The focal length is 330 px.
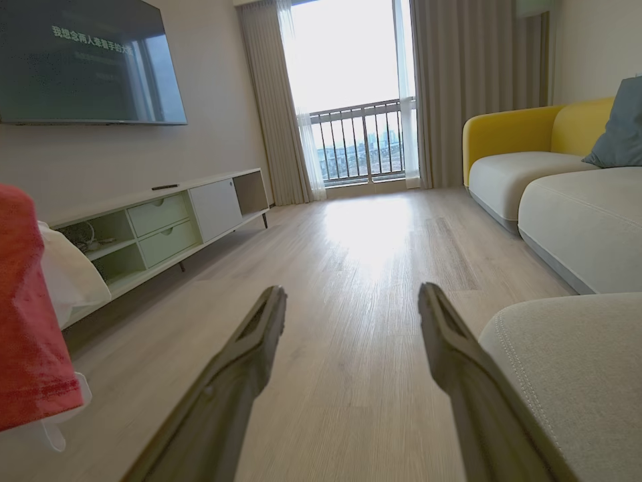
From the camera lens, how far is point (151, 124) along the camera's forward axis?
199.7 cm

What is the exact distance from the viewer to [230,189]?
2244 mm

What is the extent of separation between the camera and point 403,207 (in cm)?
273.6

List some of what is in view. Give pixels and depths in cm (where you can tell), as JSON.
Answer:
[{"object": "low TV cabinet", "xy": [176, 214], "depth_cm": 176.7}, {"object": "balcony window", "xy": [356, 106]}]

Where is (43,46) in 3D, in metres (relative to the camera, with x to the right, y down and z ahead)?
(-1.142, -0.801, 1.412)

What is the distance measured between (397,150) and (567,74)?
1.63m

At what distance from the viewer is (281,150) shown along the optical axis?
11.906 ft

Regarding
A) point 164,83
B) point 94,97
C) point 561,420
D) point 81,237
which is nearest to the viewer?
point 561,420

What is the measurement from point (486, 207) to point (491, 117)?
0.85 m

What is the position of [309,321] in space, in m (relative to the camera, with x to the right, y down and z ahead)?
(-0.038, 0.298, 1.234)

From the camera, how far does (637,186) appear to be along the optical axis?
933 millimetres

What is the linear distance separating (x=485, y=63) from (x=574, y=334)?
3.43m

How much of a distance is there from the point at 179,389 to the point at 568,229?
4.307ft

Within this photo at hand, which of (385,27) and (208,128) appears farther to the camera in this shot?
(385,27)

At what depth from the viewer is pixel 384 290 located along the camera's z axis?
1.37 m

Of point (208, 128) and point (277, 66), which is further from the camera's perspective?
point (277, 66)

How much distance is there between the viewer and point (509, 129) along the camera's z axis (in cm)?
239.4

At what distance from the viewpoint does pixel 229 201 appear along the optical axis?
2.22m
